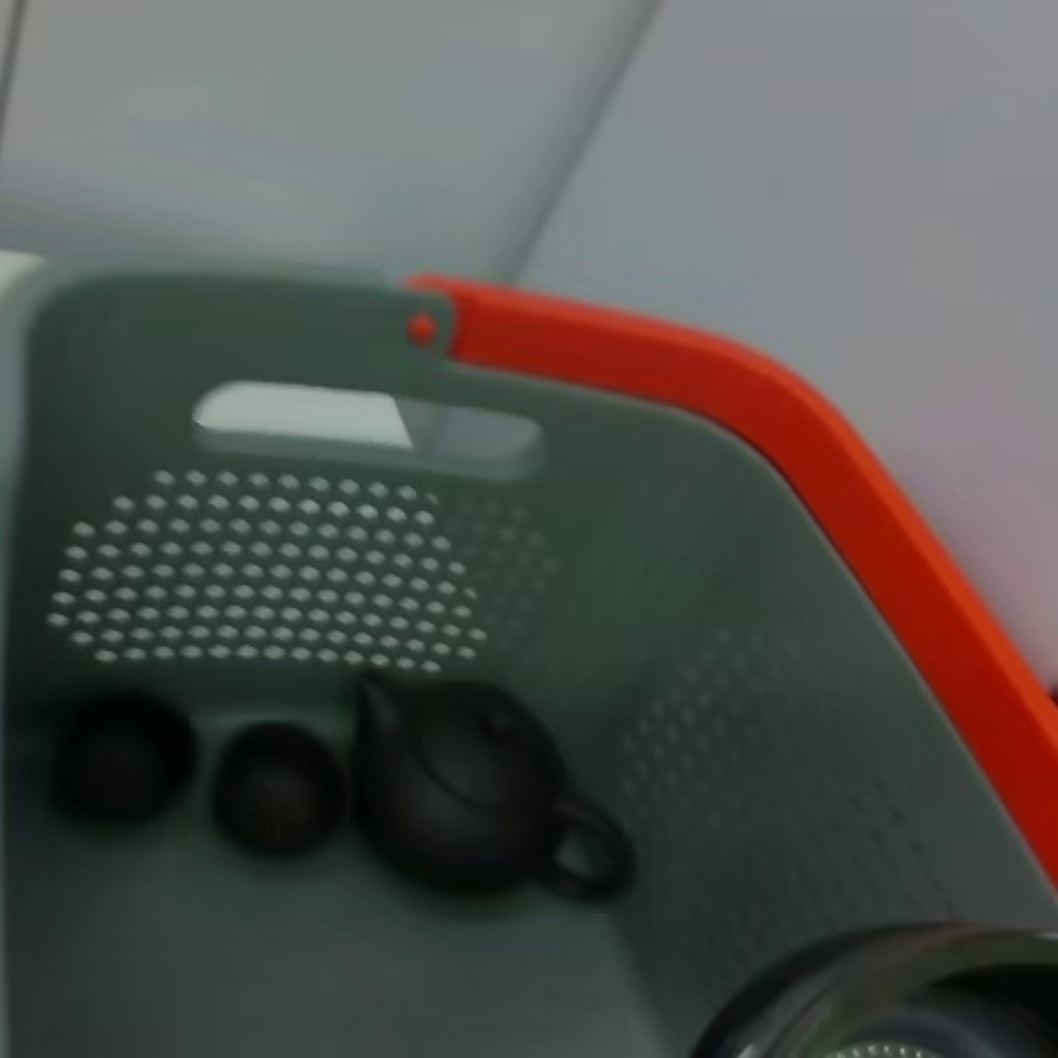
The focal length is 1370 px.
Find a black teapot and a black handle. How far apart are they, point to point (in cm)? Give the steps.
Black teapot: pixel (466, 803), depth ≈ 44.1 cm
Black handle: pixel (588, 821), depth ≈ 46.3 cm
Offset in the image plane ≈ 4.4 cm
Depth offset = 46.3 − 44.1 = 2.2 cm
Straight-line distance = √(offset in the image plane² + depth offset²) = √(4.4² + 2.2²) = 4.9 cm
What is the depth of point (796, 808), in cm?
40.5
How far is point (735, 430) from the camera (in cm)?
41.5
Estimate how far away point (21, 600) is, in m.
0.408
